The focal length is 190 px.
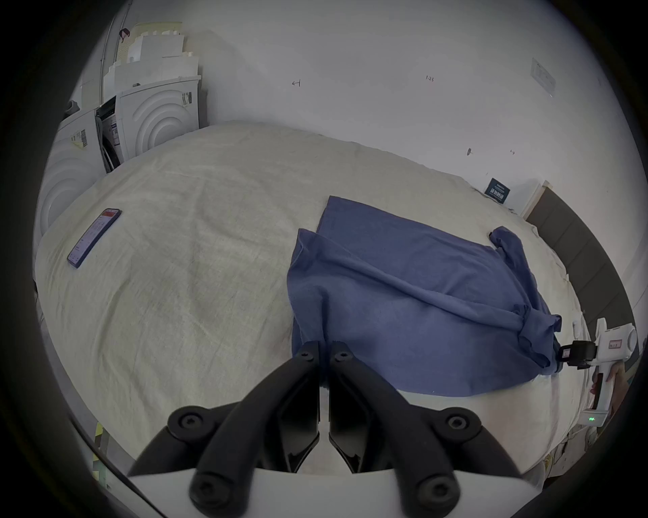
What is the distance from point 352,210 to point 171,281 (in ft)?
1.003

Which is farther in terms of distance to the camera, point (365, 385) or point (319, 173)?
point (319, 173)

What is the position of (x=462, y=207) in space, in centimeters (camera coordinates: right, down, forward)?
(45.0, -16.8, 50.4)

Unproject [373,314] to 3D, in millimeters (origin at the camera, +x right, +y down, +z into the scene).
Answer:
(52, 60, 197)

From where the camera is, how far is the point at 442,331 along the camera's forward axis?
19.9 cm

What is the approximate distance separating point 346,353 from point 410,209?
0.389 m

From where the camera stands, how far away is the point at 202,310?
17.8 centimetres

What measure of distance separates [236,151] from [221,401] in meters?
0.596

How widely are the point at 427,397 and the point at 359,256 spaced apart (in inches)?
7.85

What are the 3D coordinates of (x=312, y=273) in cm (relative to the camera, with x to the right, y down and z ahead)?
(-1.4, 1.6, 22.3)

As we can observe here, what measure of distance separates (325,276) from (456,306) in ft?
0.611

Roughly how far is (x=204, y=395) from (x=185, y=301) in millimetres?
106

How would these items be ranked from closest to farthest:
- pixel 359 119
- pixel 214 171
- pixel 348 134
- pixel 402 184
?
pixel 214 171 < pixel 402 184 < pixel 359 119 < pixel 348 134

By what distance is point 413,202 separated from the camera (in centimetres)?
42.9

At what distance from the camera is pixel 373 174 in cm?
50.0

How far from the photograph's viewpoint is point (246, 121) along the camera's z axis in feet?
2.865

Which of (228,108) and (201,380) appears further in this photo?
(228,108)

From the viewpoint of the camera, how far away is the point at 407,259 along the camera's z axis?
0.913 ft

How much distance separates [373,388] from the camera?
2.50 inches

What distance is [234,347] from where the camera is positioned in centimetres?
16.2

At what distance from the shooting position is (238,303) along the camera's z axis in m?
0.194

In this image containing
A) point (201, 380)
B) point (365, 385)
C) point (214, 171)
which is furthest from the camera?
point (214, 171)

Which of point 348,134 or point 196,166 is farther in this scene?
point 348,134
